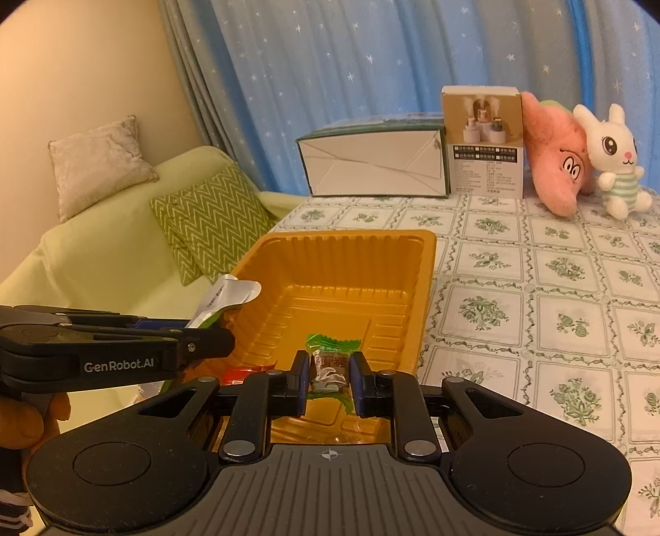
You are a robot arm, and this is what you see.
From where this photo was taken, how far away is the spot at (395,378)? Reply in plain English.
Its depth is about 91 mm.
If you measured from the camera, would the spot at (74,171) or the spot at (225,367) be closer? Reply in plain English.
Going with the spot at (225,367).
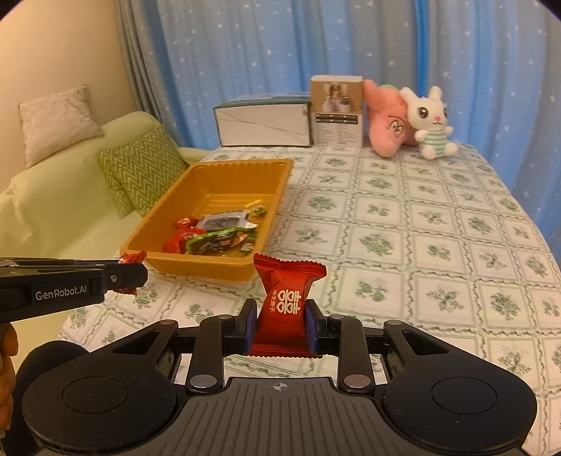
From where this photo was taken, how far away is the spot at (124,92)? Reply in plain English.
Its depth is about 1171 mm.
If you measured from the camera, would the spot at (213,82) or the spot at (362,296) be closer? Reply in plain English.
Going with the spot at (362,296).
